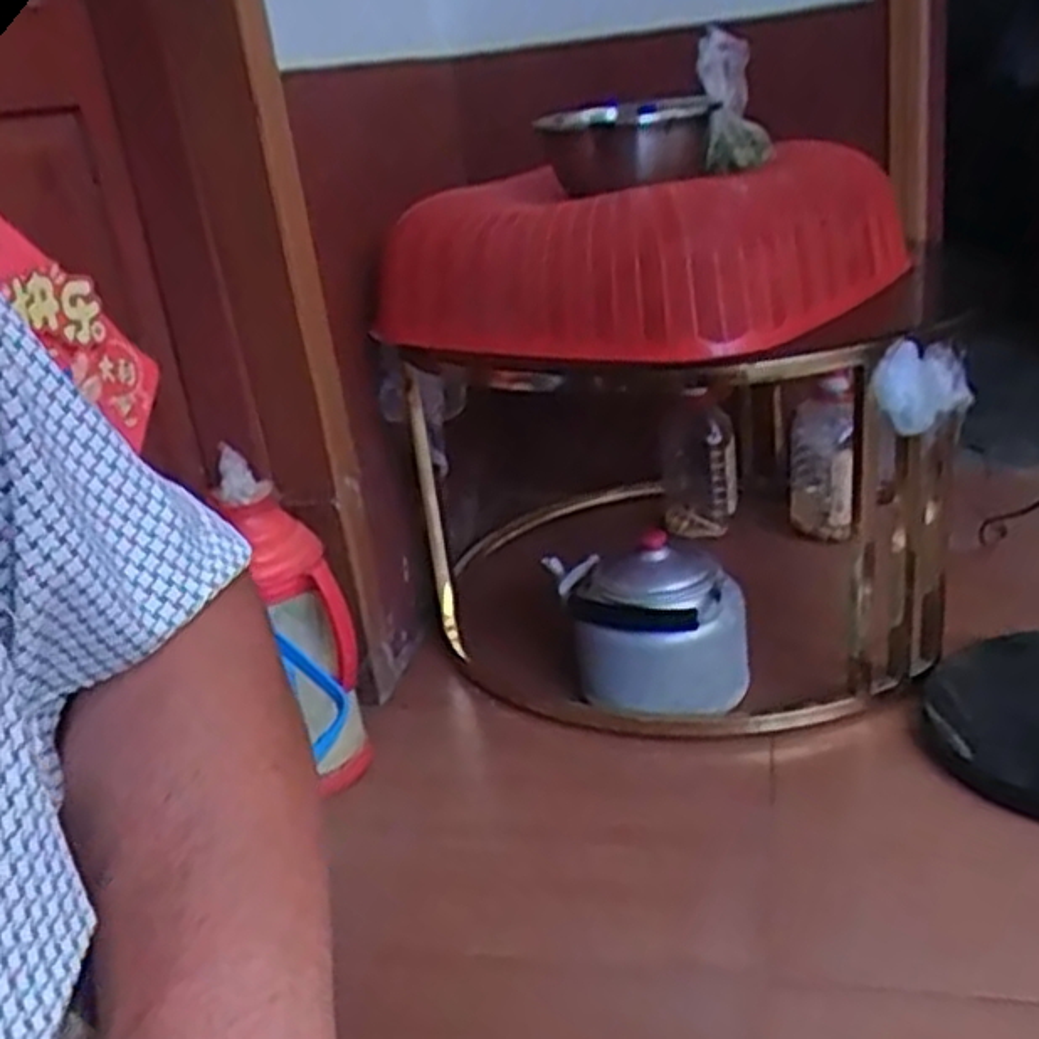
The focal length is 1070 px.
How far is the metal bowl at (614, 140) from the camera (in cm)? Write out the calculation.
Opposite edges: (539, 136), (718, 103)
Actual span ≈ 20.8 cm
Span in the image = sqrt((718 - 539)^2 + (136 - 103)^2) = 182 px
Depth = focal length * actual span / span in the image = 1070 * 20.8 / 182 = 122.3 cm
